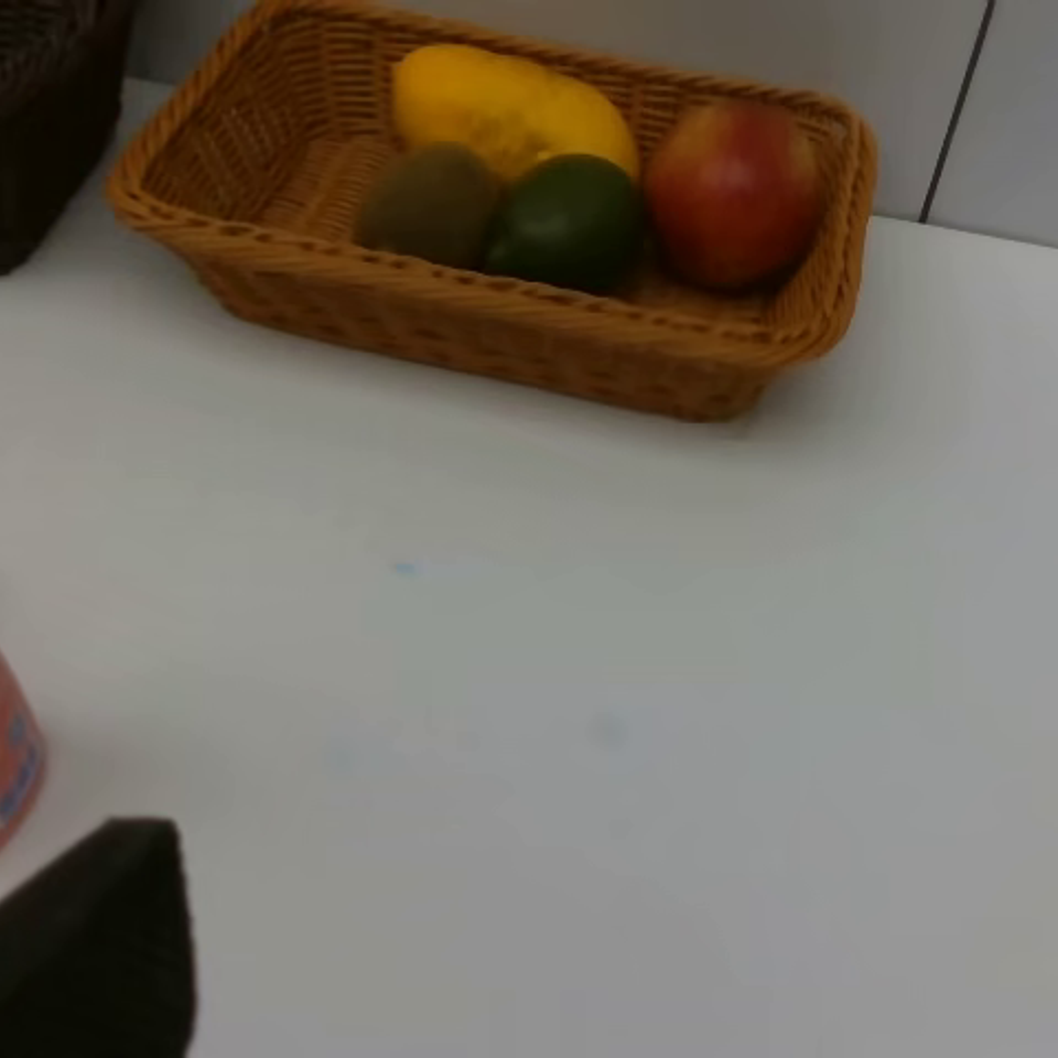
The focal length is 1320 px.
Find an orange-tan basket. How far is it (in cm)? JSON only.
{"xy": [247, 175], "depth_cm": 61.4}
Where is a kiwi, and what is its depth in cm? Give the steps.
Position in the image: (428, 210)
Opposite edges: (372, 187), (493, 213)
Apparent size = √((493 − 372)² + (213 − 187)²) = 124 px
Real size ≈ 5.1 cm
Depth = focal length × real size / apparent size = 1320 × 5.1 / 124 = 54.3 cm
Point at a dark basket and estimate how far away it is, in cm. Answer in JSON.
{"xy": [14, 82], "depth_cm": 52.5}
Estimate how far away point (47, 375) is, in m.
0.548
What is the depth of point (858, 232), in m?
0.561
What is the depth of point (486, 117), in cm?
59.2
